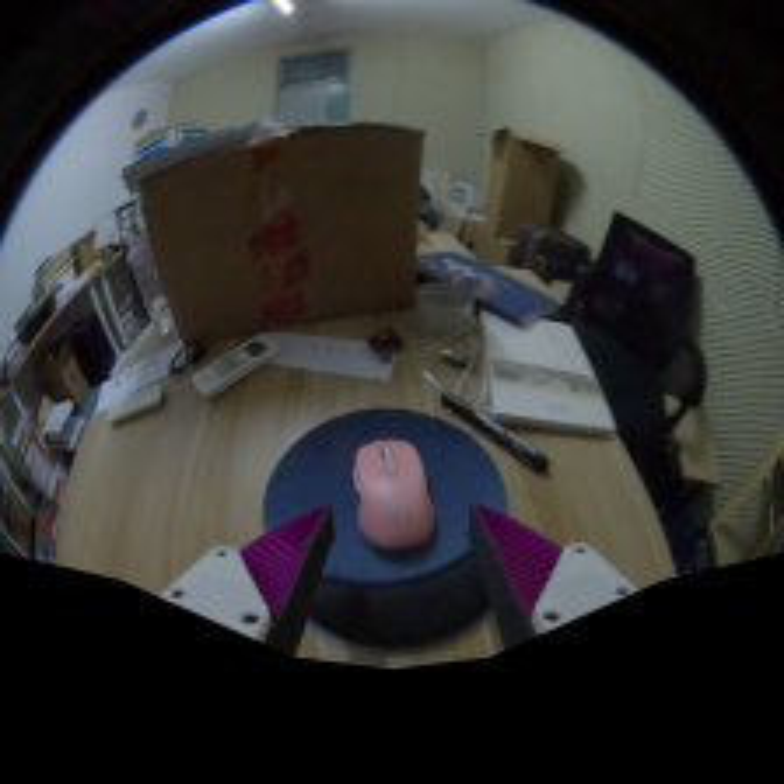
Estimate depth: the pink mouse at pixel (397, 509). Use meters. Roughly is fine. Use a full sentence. The range from the camera to the pink mouse at pixel (397, 509) is 0.22 m.
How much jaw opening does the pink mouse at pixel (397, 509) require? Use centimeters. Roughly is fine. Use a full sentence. A grasp on the pink mouse at pixel (397, 509) requires a jaw opening of about 5 cm.
